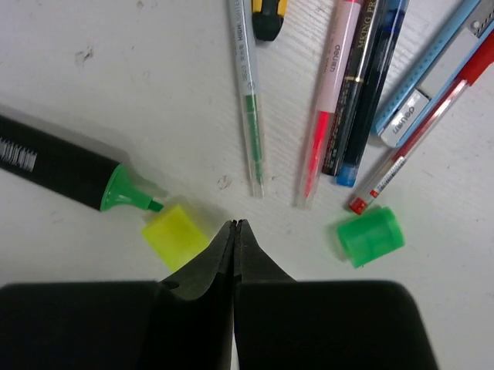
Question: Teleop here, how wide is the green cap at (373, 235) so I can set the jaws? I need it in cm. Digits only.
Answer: 3.2

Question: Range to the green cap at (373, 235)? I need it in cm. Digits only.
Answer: 16.6

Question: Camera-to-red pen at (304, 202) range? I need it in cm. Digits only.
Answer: 16.5

